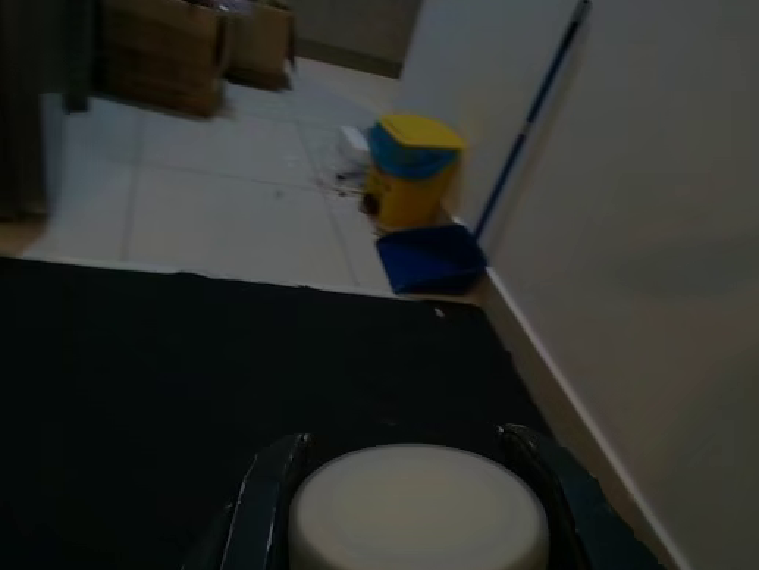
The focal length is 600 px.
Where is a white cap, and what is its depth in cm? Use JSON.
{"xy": [419, 548], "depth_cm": 7.0}
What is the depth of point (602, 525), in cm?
7.8
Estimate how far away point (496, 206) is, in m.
1.479
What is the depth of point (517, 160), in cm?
139.7
